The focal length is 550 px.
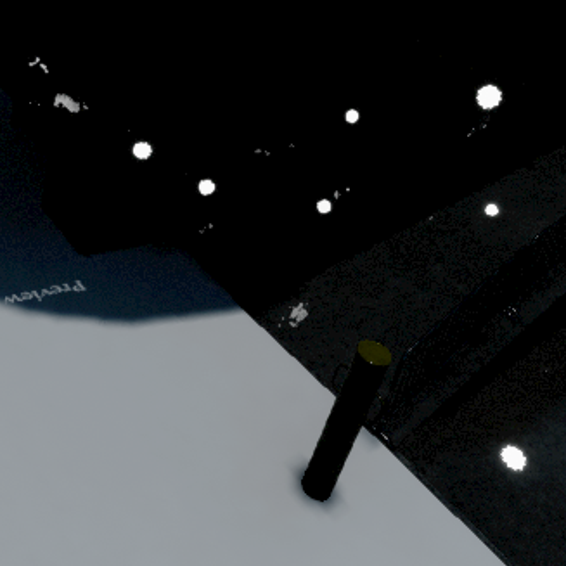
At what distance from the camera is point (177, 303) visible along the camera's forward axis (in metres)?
5.11

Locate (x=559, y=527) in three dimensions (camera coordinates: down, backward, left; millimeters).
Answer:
(1749, -4352, -2053)

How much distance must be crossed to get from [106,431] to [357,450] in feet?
5.77

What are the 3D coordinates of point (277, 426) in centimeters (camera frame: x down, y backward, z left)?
(100, -429, 2)

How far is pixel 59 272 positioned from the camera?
5027mm

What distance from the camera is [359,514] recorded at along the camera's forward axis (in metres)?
3.89

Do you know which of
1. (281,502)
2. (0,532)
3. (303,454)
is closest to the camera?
(0,532)

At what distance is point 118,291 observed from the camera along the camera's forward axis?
5032mm

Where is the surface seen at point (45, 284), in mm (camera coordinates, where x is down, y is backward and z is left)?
(-27, -4858, 1982)

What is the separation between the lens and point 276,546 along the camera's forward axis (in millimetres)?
3568

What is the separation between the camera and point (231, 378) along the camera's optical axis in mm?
4566

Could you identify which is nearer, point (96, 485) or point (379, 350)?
point (379, 350)

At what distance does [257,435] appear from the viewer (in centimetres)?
417

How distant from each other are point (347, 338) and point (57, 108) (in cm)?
347

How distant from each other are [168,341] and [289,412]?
44.4 inches

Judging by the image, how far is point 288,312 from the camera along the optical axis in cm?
549

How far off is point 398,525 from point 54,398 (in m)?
2.41

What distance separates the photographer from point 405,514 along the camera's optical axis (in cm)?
398

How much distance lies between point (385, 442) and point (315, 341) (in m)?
1.11

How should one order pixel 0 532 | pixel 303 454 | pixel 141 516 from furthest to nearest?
1. pixel 303 454
2. pixel 141 516
3. pixel 0 532

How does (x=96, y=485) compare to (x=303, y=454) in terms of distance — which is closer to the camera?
(x=96, y=485)

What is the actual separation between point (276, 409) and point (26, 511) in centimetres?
173
